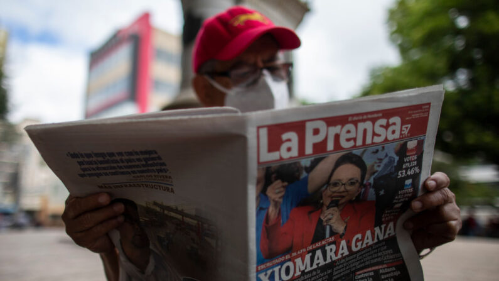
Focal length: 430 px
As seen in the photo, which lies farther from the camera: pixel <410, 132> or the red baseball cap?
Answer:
the red baseball cap
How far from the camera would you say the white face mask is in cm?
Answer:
~88 centimetres
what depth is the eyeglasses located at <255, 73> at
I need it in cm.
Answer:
~88 centimetres
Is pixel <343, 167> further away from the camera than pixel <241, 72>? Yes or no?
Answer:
no
